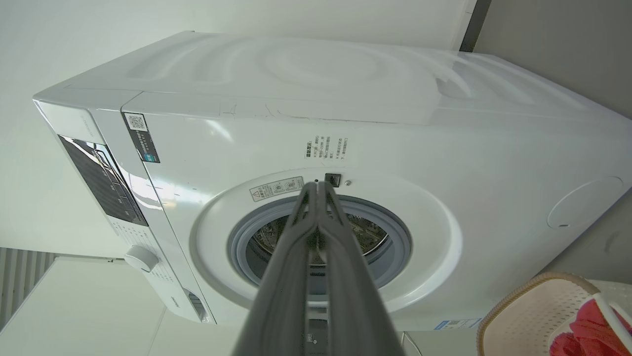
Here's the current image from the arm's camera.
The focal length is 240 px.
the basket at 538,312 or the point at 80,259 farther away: the point at 80,259
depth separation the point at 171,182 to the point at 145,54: 106 millimeters
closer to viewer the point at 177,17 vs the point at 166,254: the point at 166,254
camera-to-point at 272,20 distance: 722 millimeters
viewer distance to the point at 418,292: 532 millimeters
